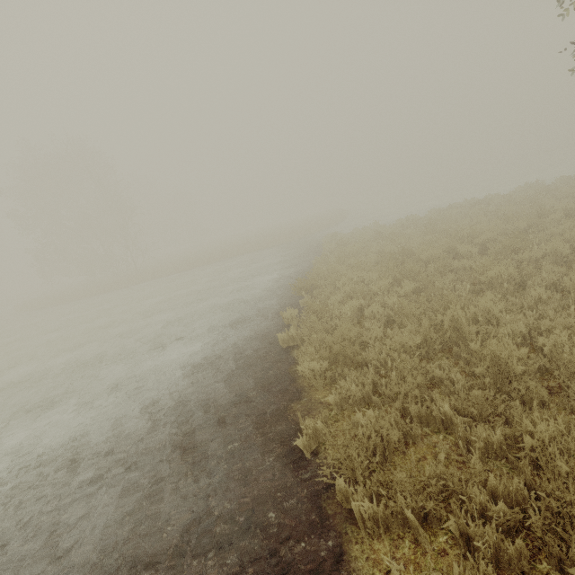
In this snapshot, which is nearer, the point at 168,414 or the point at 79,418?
the point at 168,414

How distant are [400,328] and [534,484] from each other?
11.3ft

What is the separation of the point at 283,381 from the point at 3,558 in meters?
4.07

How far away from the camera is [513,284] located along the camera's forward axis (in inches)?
231

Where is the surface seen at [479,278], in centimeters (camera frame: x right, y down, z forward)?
(413, -20, 619)

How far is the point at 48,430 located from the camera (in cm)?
600

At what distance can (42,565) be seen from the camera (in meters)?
3.19

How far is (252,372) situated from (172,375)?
2.22 metres

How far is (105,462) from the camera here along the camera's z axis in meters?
4.53

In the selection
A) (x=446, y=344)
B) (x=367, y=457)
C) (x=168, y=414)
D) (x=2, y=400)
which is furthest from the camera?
(x=2, y=400)

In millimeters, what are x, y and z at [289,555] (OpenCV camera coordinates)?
(20, 2421, 2596)

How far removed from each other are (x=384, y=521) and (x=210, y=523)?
6.04 feet

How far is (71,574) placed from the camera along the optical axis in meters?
3.00

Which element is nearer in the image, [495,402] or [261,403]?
[495,402]

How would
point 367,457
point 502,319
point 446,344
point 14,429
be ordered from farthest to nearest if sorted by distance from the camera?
point 14,429 > point 446,344 > point 502,319 > point 367,457

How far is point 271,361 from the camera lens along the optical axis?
239 inches

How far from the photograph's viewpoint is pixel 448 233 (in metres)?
11.0

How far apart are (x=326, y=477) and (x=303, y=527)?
0.56 metres

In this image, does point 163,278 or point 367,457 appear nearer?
point 367,457

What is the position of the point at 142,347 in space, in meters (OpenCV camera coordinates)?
(-4.79, 1.97, 9.50)

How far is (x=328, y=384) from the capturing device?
4.81m

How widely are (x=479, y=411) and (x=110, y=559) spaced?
4.32 metres

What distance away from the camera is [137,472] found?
4.14 metres
